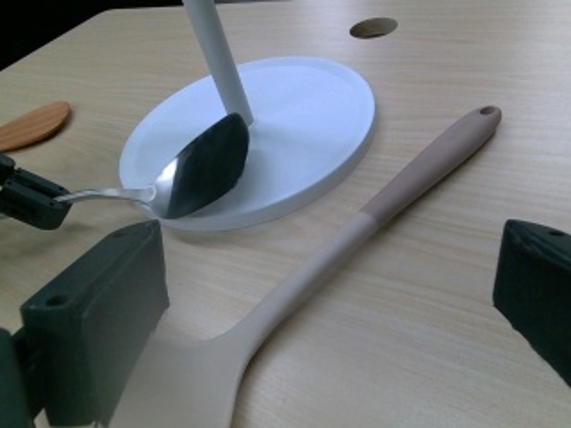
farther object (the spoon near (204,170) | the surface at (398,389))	the spoon near (204,170)
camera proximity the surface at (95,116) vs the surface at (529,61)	the surface at (529,61)
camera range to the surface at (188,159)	23.4 cm
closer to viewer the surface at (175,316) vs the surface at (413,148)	the surface at (175,316)
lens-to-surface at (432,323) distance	17.4 cm
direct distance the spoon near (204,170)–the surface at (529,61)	26.4 cm
